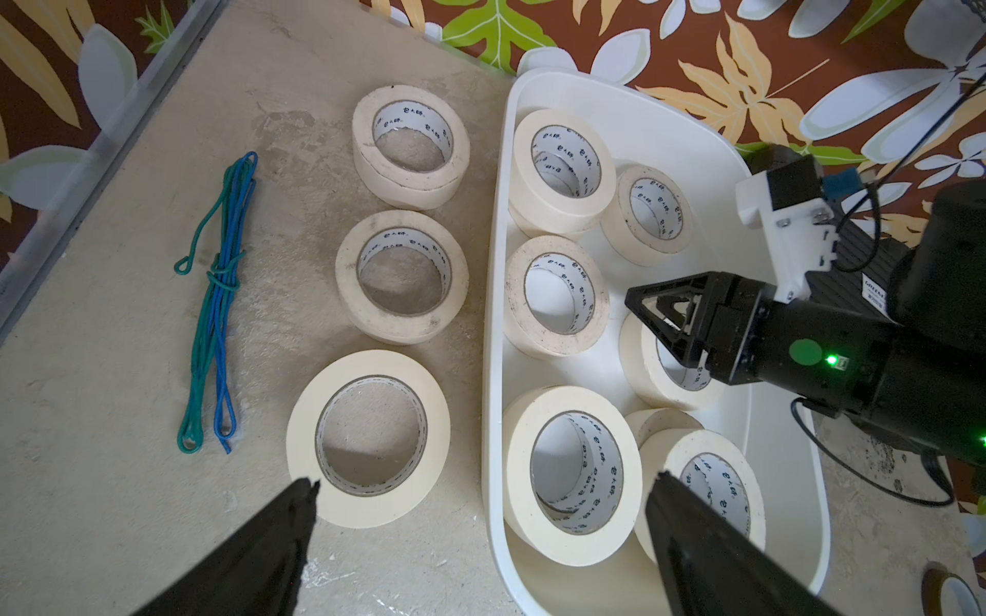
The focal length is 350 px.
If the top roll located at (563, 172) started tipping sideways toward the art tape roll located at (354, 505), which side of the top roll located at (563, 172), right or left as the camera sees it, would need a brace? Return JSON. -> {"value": "left"}
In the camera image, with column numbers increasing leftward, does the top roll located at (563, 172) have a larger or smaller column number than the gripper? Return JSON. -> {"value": "smaller"}
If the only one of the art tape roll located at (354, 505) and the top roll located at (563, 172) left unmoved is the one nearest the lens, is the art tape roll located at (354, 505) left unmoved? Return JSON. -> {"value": "yes"}
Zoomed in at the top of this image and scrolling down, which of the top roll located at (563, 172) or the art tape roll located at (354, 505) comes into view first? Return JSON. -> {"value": "the top roll"}
